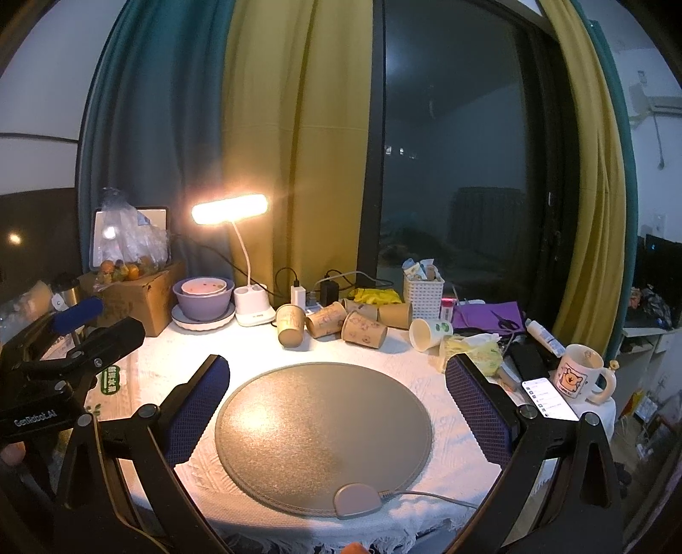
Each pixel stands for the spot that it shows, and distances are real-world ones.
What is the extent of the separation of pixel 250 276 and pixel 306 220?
8.12 inches

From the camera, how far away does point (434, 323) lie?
1.744ft

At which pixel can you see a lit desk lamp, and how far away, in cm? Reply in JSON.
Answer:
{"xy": [230, 209], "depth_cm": 47.7}

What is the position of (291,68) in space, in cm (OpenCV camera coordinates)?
(-11.4, -52.9, 49.7)

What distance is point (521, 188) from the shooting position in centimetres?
95.2

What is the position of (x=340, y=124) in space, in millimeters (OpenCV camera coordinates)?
(7, -369, 553)

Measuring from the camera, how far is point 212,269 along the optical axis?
2.206 ft

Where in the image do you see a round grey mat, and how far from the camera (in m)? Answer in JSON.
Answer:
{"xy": [323, 431], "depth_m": 0.323}

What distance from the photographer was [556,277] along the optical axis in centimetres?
82.7

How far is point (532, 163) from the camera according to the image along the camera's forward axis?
86.3 centimetres

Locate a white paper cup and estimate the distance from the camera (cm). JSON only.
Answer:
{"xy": [429, 333], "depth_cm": 51.6}

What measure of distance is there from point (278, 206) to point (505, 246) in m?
0.964

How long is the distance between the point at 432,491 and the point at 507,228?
42.64 inches

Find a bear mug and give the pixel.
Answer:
(582, 373)

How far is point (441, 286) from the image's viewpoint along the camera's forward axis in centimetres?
64.5

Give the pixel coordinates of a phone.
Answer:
(550,399)

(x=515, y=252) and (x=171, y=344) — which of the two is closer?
(x=171, y=344)

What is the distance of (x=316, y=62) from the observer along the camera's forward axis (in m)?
0.482

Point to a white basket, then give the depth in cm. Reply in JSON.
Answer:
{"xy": [423, 290], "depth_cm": 65.2}

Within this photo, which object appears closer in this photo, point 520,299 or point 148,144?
point 148,144

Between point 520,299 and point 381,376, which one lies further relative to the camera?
point 520,299

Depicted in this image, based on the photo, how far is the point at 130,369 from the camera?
0.368 m

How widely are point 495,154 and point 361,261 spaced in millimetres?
756
